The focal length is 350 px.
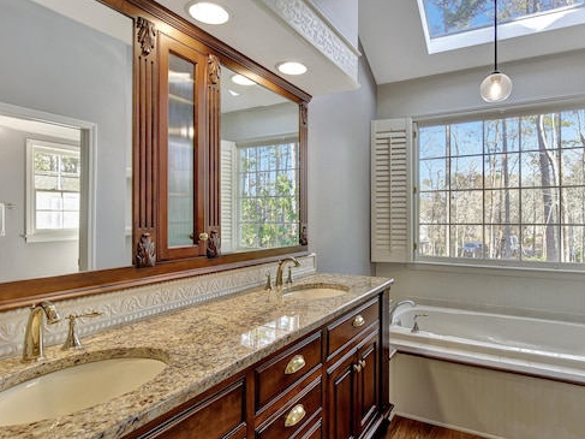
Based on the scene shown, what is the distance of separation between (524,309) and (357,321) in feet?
6.59

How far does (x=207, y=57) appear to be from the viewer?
1.57m

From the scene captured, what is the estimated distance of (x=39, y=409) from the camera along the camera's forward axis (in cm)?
89

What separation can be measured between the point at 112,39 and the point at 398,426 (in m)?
2.48

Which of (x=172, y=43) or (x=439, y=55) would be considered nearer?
(x=172, y=43)

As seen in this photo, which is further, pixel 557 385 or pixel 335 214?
pixel 335 214

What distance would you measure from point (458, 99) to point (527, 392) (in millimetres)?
2335

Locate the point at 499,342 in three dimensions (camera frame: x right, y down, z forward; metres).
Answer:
(1.70, 1.00, 2.81)

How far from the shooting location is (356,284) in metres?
1.92

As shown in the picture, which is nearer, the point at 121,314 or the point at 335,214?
the point at 121,314

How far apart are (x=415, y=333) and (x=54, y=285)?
6.88 feet

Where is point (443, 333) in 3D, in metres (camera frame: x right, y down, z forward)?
(1.32, 0.99, 3.02)

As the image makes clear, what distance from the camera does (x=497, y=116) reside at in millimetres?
2954

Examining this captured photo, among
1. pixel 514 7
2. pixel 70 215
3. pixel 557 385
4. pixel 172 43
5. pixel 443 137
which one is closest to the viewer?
pixel 70 215

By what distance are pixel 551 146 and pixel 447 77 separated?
3.44 feet

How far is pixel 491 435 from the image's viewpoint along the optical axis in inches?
79.9

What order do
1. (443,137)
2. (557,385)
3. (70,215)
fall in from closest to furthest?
1. (70,215)
2. (557,385)
3. (443,137)

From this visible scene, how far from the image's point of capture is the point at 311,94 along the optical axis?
2.30m

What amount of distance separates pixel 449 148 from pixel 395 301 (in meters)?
1.50

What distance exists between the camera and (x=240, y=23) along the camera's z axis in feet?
4.71

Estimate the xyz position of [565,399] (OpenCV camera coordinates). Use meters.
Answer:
(1.48, 0.97, 1.84)

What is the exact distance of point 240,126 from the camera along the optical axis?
1.82 metres

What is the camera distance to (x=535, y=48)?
2.68 meters
